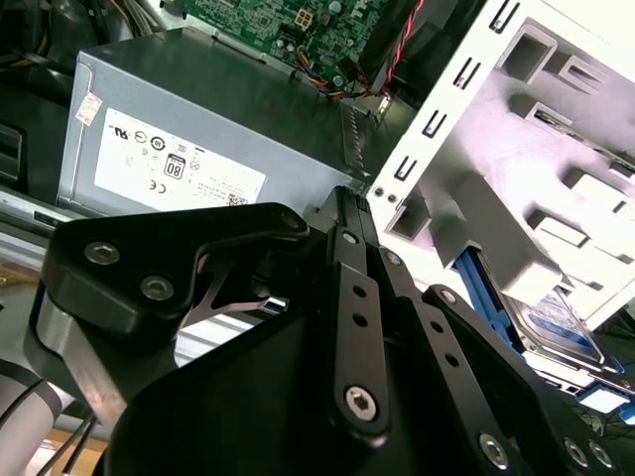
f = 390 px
The depth of pixel (618, 49) is 29 cm.
From pixel (103, 277) to pixel (173, 130) it is 13 cm.
From the camera's viewpoint, the farther of pixel (345, 24) and pixel (213, 370) is pixel (345, 24).
In this image, pixel (173, 130) is behind pixel (103, 277) by roughly 11 cm.
The real-world distance between pixel (618, 49) and pixel (345, 24) is approximately 21 cm.
The Euclidean distance from pixel (323, 196) to pixel (213, 370) measures 14 cm.
